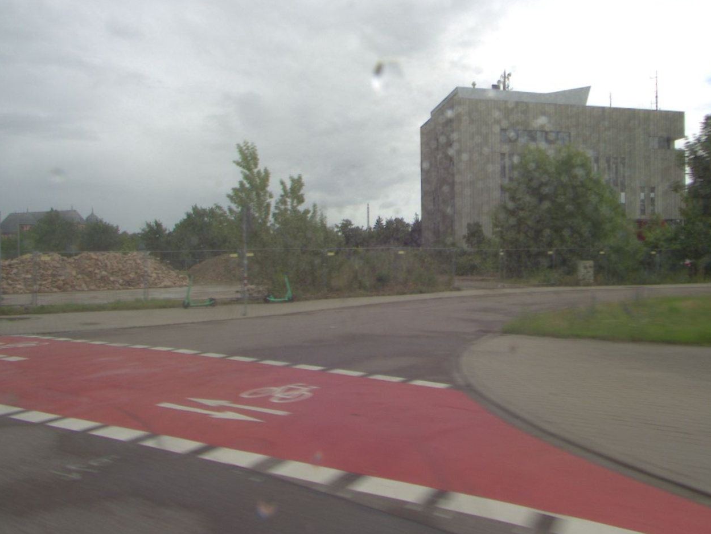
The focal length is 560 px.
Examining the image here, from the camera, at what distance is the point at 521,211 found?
3321cm

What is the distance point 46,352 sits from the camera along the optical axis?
9964 millimetres

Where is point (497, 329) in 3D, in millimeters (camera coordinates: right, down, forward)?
(3257, 1380, 12572)

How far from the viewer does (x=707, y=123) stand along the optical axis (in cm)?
1826

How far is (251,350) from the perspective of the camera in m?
9.77

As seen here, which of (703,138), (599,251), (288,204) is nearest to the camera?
(703,138)

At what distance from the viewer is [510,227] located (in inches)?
1345

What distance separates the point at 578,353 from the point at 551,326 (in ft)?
8.96

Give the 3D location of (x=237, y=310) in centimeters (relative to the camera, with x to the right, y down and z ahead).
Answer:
(-382, 136, 1864)

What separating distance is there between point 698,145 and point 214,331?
17.2 meters

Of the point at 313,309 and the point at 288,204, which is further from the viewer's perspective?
the point at 288,204

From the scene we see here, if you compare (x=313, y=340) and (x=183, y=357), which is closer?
(x=183, y=357)

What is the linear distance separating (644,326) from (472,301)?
33.1ft

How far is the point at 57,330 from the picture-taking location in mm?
14135

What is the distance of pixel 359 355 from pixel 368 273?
17579 mm

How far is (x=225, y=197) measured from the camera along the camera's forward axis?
23074mm

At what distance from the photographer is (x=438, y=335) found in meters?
11.7

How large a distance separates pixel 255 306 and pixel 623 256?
21.8 meters

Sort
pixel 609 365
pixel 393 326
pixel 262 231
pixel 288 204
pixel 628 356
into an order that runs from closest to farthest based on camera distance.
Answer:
pixel 609 365, pixel 628 356, pixel 393 326, pixel 262 231, pixel 288 204

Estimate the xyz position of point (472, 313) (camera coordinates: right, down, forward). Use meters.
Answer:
(3.42, 1.30, 16.03)

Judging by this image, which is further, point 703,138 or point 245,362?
point 703,138

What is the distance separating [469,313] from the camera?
16.1 metres

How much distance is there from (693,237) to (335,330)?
96.4 ft
